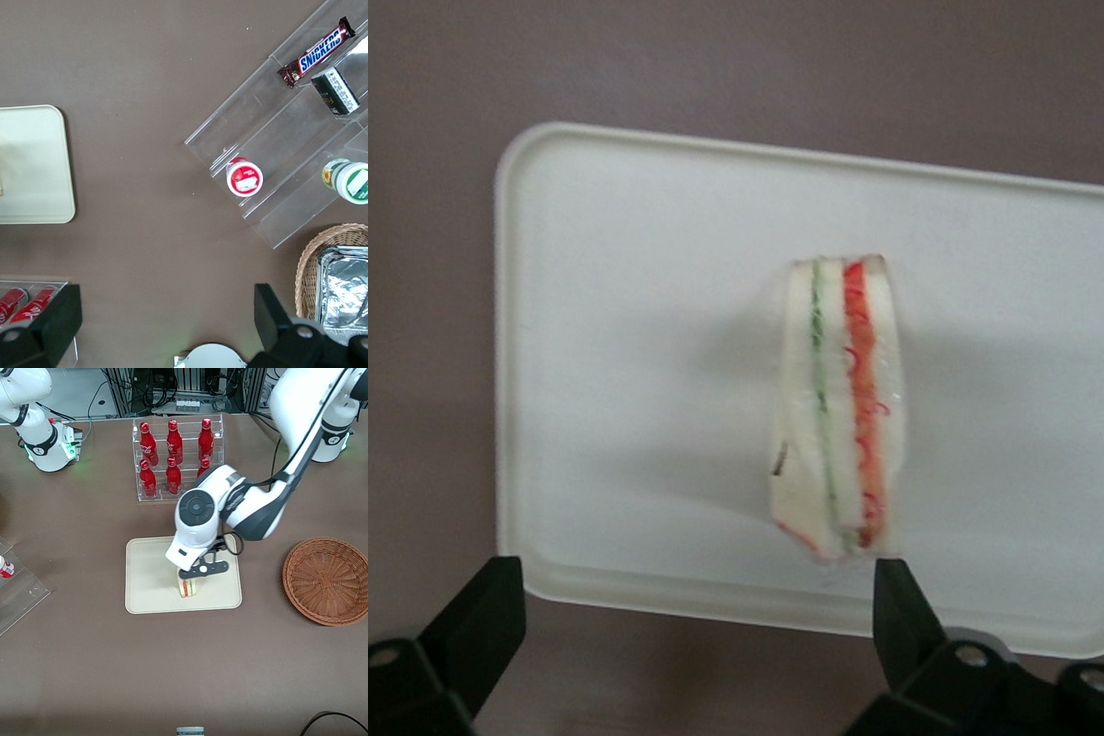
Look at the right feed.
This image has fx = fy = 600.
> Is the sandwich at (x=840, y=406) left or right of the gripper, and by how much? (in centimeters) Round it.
right by 5 cm
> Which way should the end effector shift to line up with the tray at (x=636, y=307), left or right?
left
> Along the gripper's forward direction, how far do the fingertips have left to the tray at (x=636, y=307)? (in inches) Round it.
6 in
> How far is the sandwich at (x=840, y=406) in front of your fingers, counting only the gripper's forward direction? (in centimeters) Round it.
9 cm
